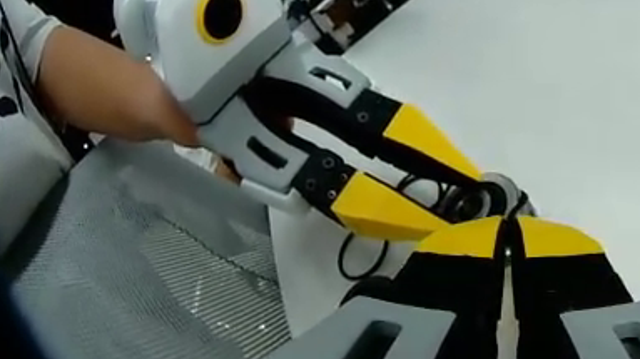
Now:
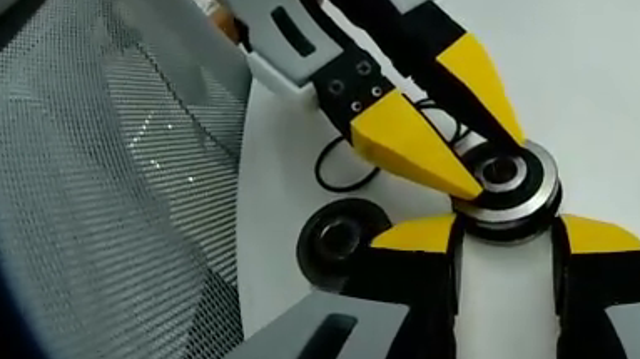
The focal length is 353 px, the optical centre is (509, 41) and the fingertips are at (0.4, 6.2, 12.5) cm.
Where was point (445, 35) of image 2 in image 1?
[385, 113]
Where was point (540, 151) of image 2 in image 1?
[498, 177]
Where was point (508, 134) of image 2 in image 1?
[465, 175]
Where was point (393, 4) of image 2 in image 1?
[337, 103]
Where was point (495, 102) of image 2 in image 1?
[444, 153]
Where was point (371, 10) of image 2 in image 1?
[330, 119]
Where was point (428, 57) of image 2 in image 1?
[379, 135]
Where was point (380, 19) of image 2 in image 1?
[338, 123]
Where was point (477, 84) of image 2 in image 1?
[423, 143]
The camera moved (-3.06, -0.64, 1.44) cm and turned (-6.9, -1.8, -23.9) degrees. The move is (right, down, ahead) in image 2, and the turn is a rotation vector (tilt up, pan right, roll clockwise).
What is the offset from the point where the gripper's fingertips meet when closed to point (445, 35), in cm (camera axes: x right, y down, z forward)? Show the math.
Match in image 1: (385, 113)
Lens distortion: too large to triangulate
Depth: about 14.0 cm
Right of the camera = (x - centre x) * depth / focal length = (445 - 509) * 14.0 / 353 = -2.5 cm
Down from the camera = (y - centre y) * depth / focal length = (35 - 41) * 14.0 / 353 = -0.2 cm
From the fingertips = (right, down, depth) - fingertips = (-2.5, -0.2, 14.0) - (0.4, 6.2, 12.5) = (-2.9, -6.4, 1.5) cm
Would the fingertips close on that exact spot? no
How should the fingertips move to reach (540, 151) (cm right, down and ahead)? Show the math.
Match in image 1: (498, 177)
Lens distortion: small
Without the rotation = (498, 177) rotated by (6.9, 1.8, 23.9) degrees = (465, 118)
Disparity in x = 465 - 540 = -75 px
Pixels from centre = 465 - 509 = -44 px
Depth = (focal length * move right - pixels from centre * move ahead) / disparity = (353 * (-3.06) - (-44) * 1.44) / (-75) = (-1080.18 - (-63.36)) / (-75) = -1016.82 / (-75) = 13.6 cm
Right of the camera: about 1.3 cm
Down from the camera: about 4.4 cm
From the fingertips = (right, down, depth) - fingertips = (1.3, 4.4, 13.6) - (0.4, 6.2, 12.5) = (0.9, -1.8, 1.1) cm
Would the fingertips close on that exact spot? maybe
